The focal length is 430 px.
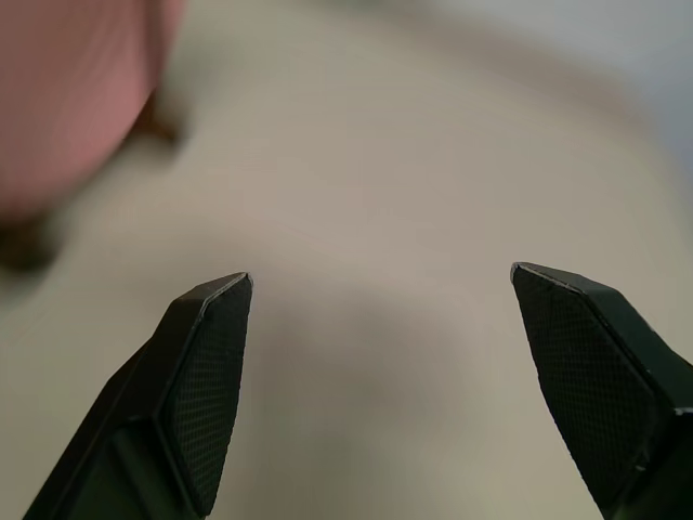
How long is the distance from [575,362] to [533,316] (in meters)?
0.018

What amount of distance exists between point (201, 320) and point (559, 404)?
0.222 ft

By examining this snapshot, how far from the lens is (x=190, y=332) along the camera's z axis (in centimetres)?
6.9

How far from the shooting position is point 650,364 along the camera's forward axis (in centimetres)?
6.1

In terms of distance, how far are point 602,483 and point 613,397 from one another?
0.049 feet

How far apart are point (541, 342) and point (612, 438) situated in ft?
0.079

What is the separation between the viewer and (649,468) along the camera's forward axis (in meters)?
0.060

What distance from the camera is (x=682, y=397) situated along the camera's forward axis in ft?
0.186

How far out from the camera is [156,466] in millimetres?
61

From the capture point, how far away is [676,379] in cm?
5.9

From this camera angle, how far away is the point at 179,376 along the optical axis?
0.205ft

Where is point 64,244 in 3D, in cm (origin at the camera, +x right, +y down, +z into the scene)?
(-11.2, -0.6, 17.2)

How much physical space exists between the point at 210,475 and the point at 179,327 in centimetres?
2.5

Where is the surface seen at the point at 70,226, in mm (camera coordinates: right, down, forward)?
(-113, -13, 177)

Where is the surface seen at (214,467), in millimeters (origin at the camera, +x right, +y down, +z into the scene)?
(-21, 35, 72)

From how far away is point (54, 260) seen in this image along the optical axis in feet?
0.546

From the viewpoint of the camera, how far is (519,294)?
0.100m
